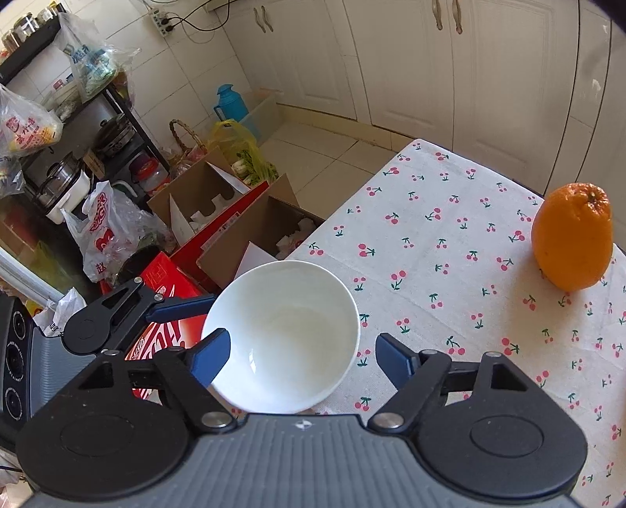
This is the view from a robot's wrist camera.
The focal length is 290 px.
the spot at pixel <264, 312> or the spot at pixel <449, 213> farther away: spot at pixel <449, 213>
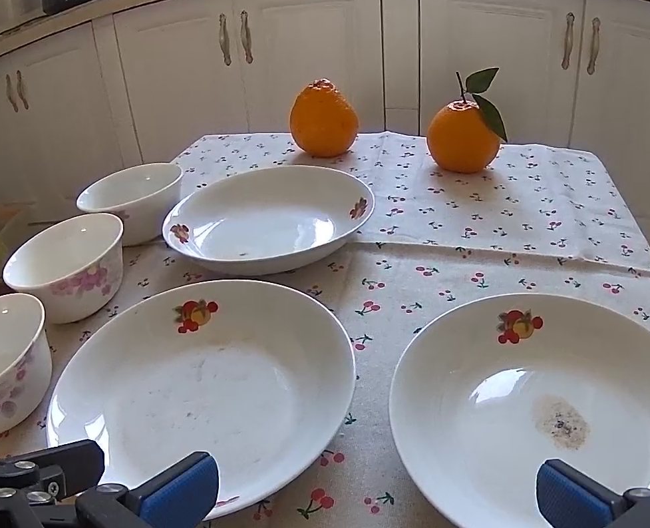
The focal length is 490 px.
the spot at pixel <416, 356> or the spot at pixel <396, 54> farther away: spot at pixel <396, 54>
